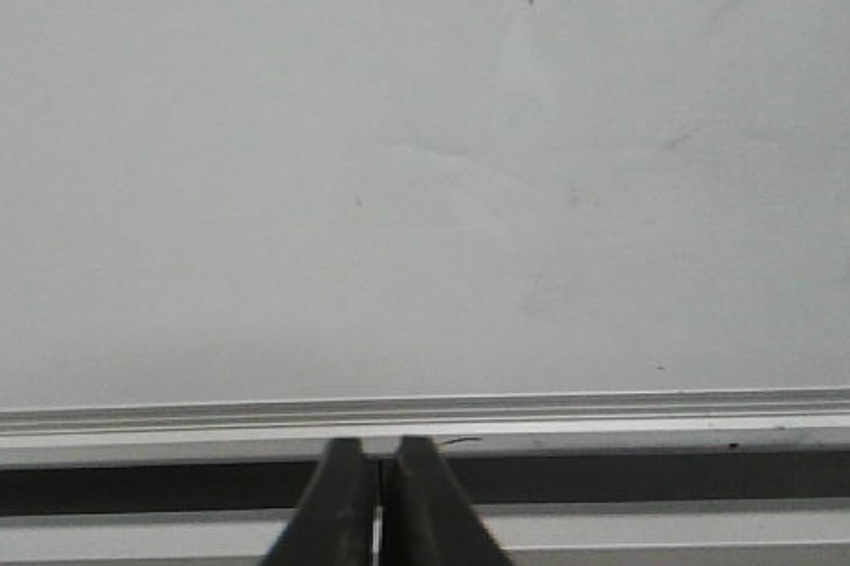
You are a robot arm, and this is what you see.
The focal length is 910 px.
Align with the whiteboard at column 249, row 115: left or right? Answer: left
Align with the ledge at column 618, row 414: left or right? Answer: right
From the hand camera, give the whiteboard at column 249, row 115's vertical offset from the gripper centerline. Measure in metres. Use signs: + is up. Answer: 0.024
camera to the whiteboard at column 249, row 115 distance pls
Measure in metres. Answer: 0.216
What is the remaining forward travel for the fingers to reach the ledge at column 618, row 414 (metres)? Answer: 0.123
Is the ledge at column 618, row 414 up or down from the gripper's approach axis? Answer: down
